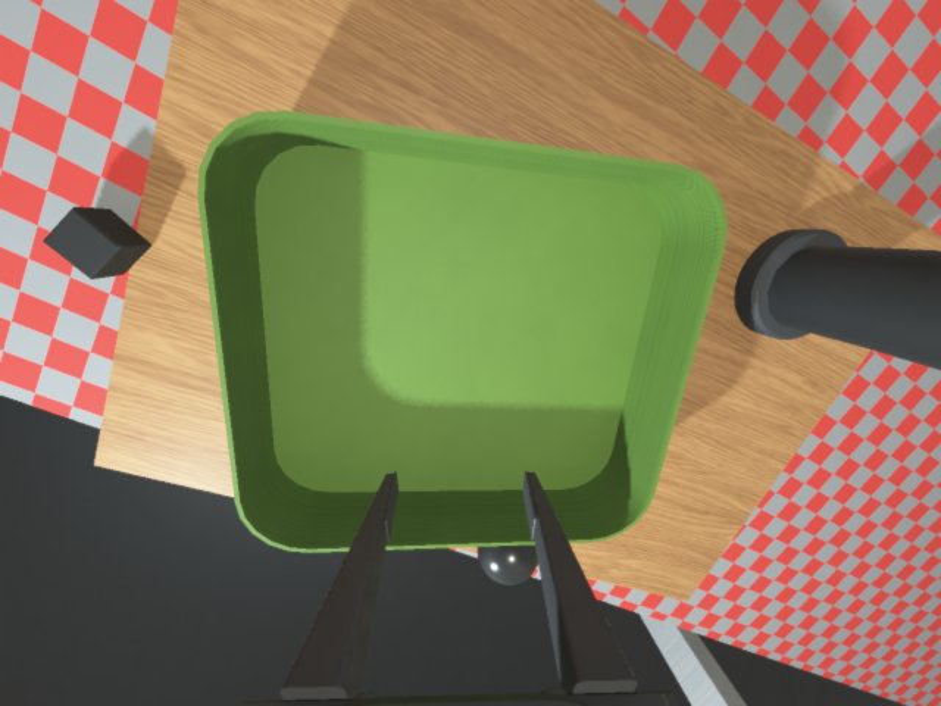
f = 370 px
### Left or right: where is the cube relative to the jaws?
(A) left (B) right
A

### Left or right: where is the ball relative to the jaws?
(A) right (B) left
A

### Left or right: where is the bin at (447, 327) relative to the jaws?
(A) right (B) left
B

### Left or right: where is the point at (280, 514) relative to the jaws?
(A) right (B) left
B

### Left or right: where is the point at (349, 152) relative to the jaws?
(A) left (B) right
A

